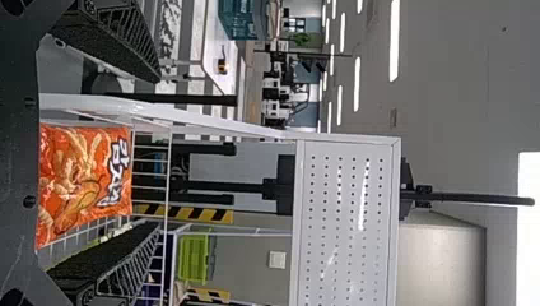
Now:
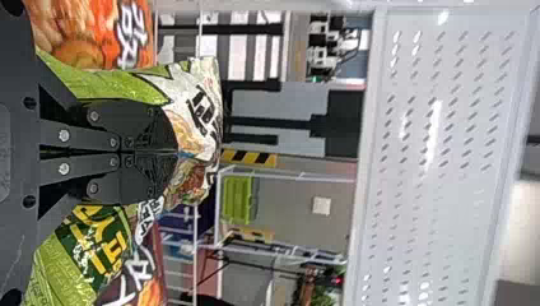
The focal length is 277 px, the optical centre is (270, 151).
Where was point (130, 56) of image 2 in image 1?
[117, 179]
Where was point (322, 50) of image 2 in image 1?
[275, 103]
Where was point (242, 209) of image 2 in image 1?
[199, 269]
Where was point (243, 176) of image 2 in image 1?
[200, 235]
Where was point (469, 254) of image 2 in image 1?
out of view
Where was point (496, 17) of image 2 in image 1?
[371, 148]
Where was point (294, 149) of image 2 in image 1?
[249, 208]
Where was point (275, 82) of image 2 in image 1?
[231, 146]
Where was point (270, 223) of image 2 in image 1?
[228, 281]
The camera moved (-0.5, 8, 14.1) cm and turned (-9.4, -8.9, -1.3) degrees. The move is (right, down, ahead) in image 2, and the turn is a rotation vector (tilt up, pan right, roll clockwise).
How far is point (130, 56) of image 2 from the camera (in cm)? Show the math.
In image 1: (117, 179)
Lens distortion: small
Corrected for the turn = (117, 179) rotated by (9.4, 8.9, 1.3) degrees = (169, 130)
Parallax in y = 130 - 56 = 74 px
Pixels from centre = 130 - 151 = -21 px
Depth = (focal length × move down - pixels from centre × move ahead) / parallax = (277 × 8 - (-21) × 14.1) / 74 = (2216 - (-296.1)) / 74 = 2512.1 / 74 = 33.9 cm
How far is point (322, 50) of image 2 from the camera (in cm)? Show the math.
In image 1: (275, 103)
Lens distortion: small
Corrected for the turn = (275, 103) rotated by (9.4, 8.9, 1.3) degrees = (321, 54)
Parallax in y = 54 - 50 = 4 px, too small to triangulate
Depth ≈ 942.7 cm
